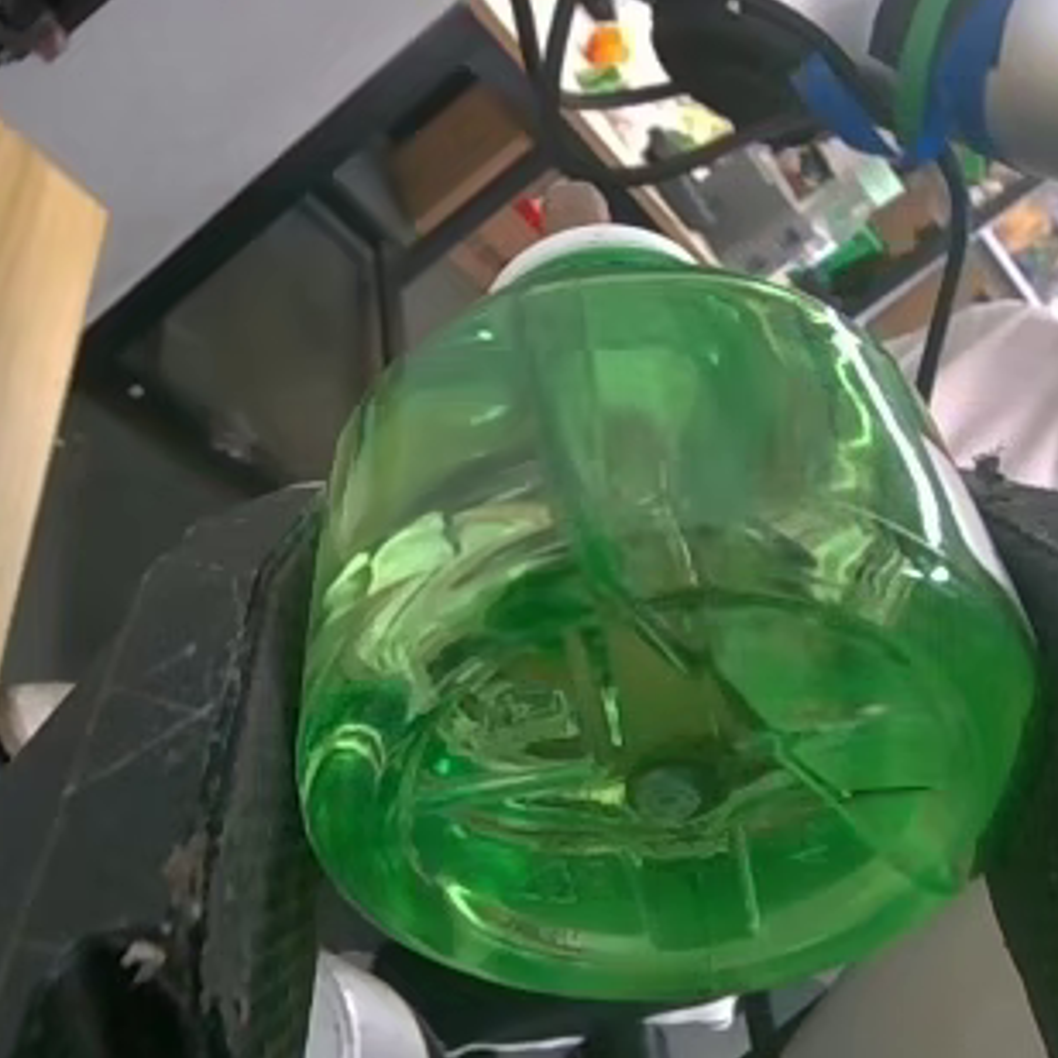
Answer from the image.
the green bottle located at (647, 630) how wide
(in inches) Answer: 1.6 inches
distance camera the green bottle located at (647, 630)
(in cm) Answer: 7.1 centimeters
